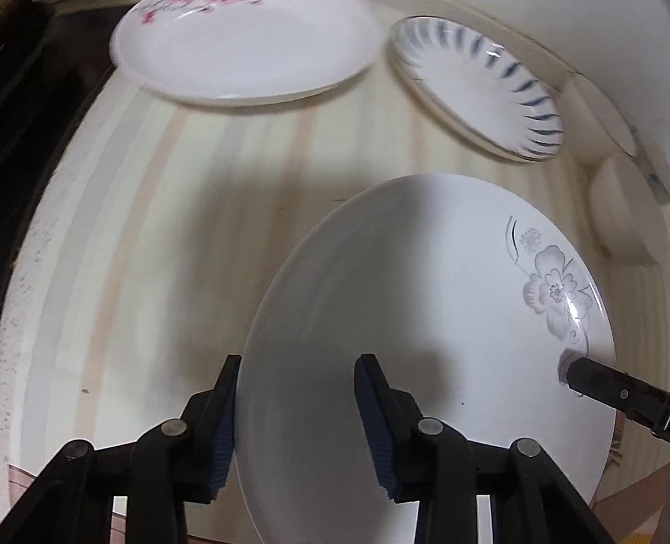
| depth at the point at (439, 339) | 0.155 metres |
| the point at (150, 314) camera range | 0.156 metres |
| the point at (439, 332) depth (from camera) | 0.155 metres |
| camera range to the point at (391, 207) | 0.136 metres |
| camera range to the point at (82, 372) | 0.136 metres |
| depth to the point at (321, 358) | 0.117 metres |
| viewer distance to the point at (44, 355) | 0.131 metres |
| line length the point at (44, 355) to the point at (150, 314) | 0.072 metres |
